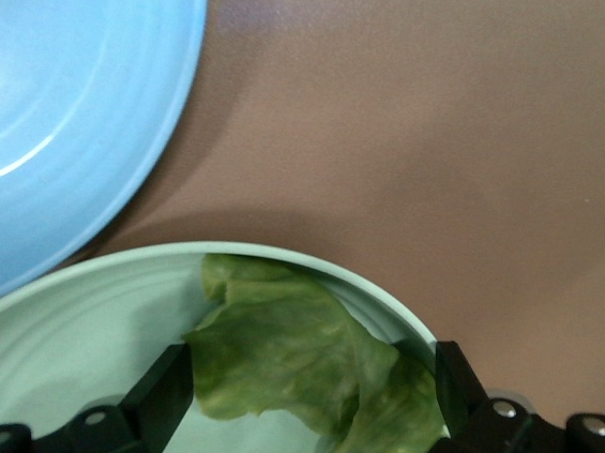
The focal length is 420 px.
(1) How big is the sideways gap from the hand to the plate seen at x=73, y=336, and which way, in millimeters? Reply in plain English.
Solution: Probably 79 mm to the left.
(2) Could you estimate how far the wrinkly green lettuce seen at x=286, y=352 is from the fingertips of the gripper, in millimeters? Reply in plain English.
Solution: The fingertips are 30 mm from the wrinkly green lettuce seen at x=286, y=352.
